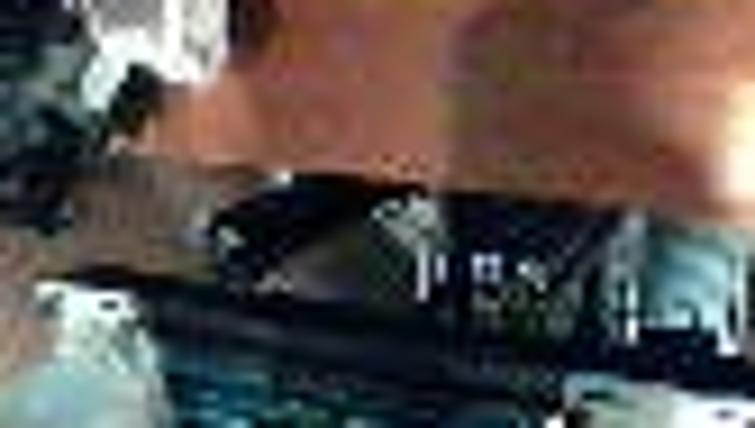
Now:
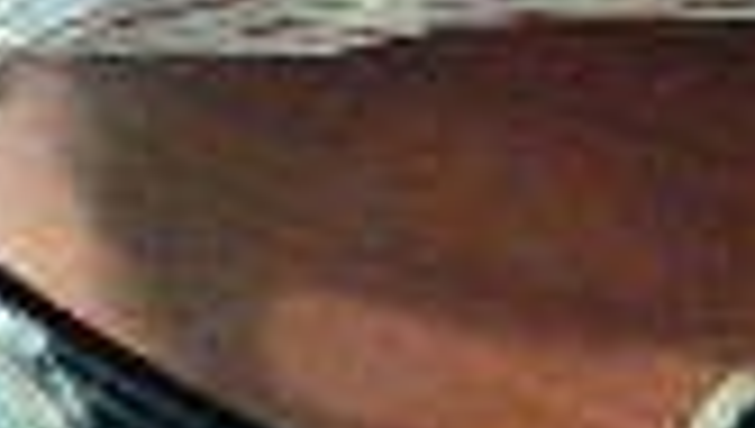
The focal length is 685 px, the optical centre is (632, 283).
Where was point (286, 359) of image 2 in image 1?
[354, 98]
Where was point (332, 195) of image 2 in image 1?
out of view
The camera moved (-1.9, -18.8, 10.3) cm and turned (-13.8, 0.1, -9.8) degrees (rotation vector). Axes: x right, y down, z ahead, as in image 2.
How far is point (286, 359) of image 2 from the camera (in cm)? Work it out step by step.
Match in image 1: (354, 98)
Lens distortion: too large to triangulate
Estimated depth ≈ 15.6 cm
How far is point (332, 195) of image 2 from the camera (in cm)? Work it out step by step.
Match in image 1: out of view, so can't triangulate
Estimated depth ≈ 12.2 cm
